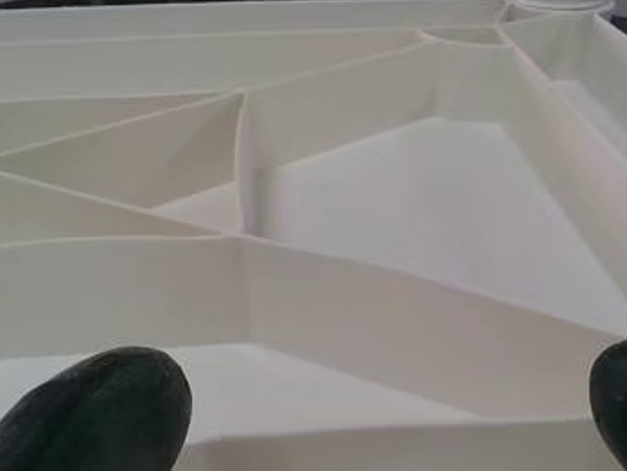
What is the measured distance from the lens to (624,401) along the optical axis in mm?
88

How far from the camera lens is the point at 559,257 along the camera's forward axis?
0.647 feet

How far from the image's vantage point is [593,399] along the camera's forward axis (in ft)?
0.323

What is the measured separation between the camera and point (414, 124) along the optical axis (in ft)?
0.935

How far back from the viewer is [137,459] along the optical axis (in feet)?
0.269

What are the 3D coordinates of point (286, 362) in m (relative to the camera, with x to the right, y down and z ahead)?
(-0.006, 0.029, 0.165)

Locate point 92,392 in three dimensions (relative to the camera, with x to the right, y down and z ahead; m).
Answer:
(-0.024, 0.017, 0.077)

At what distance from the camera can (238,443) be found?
4.86 inches

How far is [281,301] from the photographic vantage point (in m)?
0.166

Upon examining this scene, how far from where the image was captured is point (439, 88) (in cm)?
29.0

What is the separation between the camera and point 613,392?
3.58 inches
